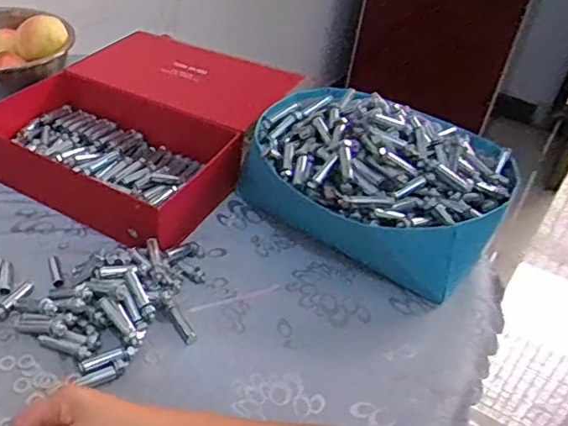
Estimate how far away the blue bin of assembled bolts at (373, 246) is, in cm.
69.6
